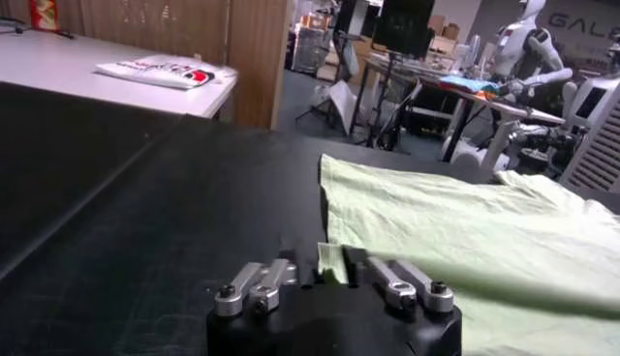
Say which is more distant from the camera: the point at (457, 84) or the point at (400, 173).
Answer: The point at (457, 84).
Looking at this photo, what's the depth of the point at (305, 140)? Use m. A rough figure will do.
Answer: 0.6 m.
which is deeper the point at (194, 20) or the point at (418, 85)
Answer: The point at (418, 85).
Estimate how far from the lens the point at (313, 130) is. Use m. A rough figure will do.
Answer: 3.2 m.
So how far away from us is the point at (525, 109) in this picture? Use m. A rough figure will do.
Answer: 1.6 m.
